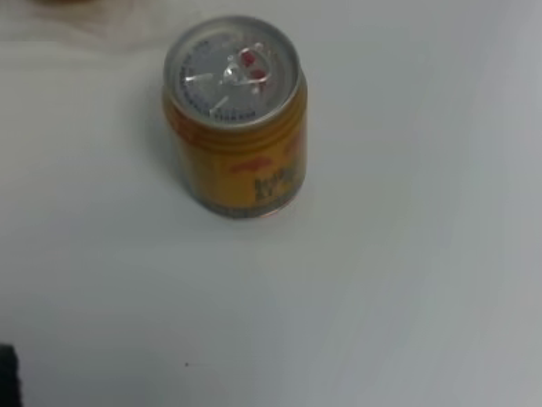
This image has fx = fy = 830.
How long is the can physically? I need it in cm. A rough figure will do. Tell me briefly.
Answer:
The actual length of the can is close to 10 centimeters.
What's the grasp width for the can? I need it in cm. A rough figure will do. Tell me briefly.
Answer:
The real-world width of the can is close to 6 centimeters.
please estimate depth for the can
I need it in cm. A rough figure will do. Tell me briefly.
Answer:
From the viewpoint of this photo, the can is 36 centimeters away.
